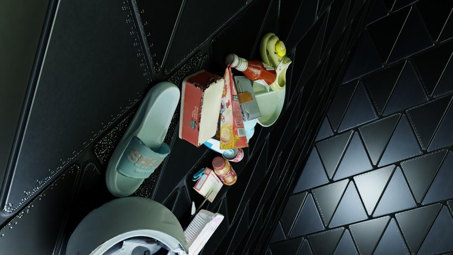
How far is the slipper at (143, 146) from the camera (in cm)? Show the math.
Opposite edges: (178, 87), (116, 197)
Actual size across the view ≈ 24.8 cm
Size in the image = √((178 − 116)² + (197 − 87)²) = 126 px
Focal length ≈ 320 px
Depth = focal length × actual size ÷ size in the image = 320 × 24.8 ÷ 126 = 63.0 cm
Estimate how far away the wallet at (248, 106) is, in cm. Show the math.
Opposite edges: (241, 76), (252, 120)
Actual size across the view ≈ 12.9 cm
Size in the image = √((252 − 241)² + (120 − 76)²) = 45 px
Depth = focal length × actual size ÷ size in the image = 320 × 12.9 ÷ 45 = 91.7 cm
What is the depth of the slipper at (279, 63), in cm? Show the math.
Opposite edges: (267, 33), (283, 88)
Actual size across the view ≈ 18.0 cm
Size in the image = √((283 − 267)² + (88 − 33)²) = 57 px
Depth = focal length × actual size ÷ size in the image = 320 × 18.0 ÷ 57 = 101.1 cm
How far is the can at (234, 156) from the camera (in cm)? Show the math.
Opposite edges: (222, 156), (243, 152)
Actual size across the view ≈ 7.1 cm
Size in the image = √((243 − 222)² + (156 − 152)²) = 21 px
Depth = focal length × actual size ÷ size in the image = 320 × 7.1 ÷ 21 = 108.2 cm
